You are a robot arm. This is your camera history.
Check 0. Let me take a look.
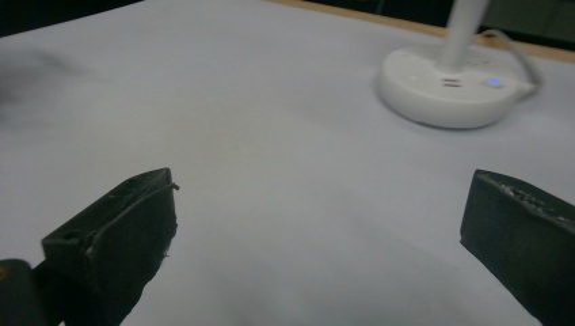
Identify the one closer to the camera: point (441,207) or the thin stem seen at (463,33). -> point (441,207)
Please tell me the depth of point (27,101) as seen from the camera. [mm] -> 304 millimeters
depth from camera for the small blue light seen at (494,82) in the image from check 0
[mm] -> 246 millimeters
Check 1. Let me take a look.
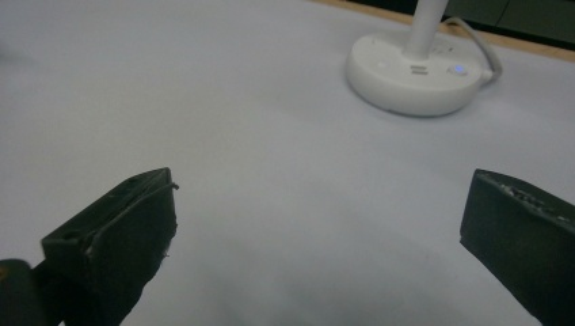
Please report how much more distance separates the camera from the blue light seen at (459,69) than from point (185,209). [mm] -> 67 millimeters
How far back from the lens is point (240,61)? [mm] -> 313 millimeters
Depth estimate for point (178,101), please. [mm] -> 260 millimeters
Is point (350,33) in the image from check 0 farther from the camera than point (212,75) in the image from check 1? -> yes
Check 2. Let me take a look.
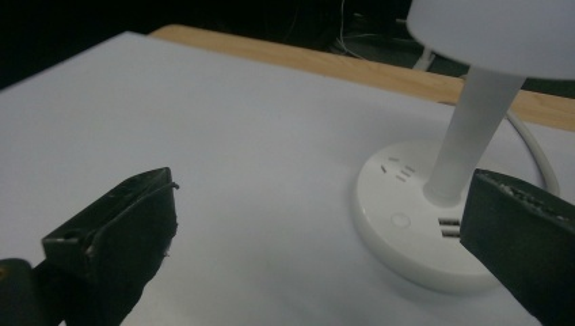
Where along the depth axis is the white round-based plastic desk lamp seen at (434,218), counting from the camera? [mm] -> 191 millimeters
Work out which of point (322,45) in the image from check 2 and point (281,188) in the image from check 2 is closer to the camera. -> point (281,188) in the image from check 2
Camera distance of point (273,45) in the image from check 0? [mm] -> 392 millimeters
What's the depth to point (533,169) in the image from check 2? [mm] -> 252 millimeters
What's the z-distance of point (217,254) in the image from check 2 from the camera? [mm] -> 216 millimeters
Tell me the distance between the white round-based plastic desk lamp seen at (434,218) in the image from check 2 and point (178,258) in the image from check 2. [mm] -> 181 millimeters
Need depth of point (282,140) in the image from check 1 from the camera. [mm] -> 228 millimeters
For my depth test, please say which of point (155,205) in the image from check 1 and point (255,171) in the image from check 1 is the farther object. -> point (255,171) in the image from check 1
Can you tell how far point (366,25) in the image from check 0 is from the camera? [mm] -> 439 millimeters
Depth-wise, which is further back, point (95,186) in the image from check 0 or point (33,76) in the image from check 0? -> point (33,76) in the image from check 0
